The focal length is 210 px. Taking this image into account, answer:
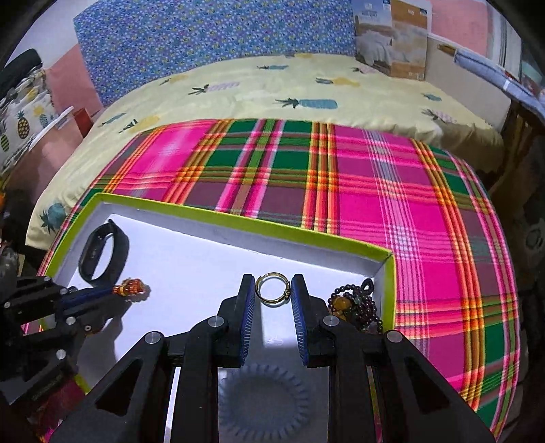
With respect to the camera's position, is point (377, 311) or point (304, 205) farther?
point (304, 205)

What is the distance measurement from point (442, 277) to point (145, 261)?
0.793ft

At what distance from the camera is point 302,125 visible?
251mm

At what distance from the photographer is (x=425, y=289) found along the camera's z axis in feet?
0.392

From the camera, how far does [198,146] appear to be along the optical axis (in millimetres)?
245

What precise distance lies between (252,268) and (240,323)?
0.202 ft

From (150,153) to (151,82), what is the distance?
3.676ft

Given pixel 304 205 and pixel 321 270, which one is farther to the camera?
pixel 304 205

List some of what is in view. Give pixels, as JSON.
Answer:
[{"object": "gold ring", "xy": [273, 285]}]

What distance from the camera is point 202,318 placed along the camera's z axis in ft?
0.401

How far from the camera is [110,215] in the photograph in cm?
18.5

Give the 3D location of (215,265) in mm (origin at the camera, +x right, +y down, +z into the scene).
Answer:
(-40, 26, 144)

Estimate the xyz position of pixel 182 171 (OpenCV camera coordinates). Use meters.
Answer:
(-0.101, -0.066, 0.218)

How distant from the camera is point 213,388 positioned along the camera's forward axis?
0.164 ft

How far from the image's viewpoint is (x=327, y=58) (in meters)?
0.912

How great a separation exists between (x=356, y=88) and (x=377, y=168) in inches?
23.53

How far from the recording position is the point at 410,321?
10.9cm
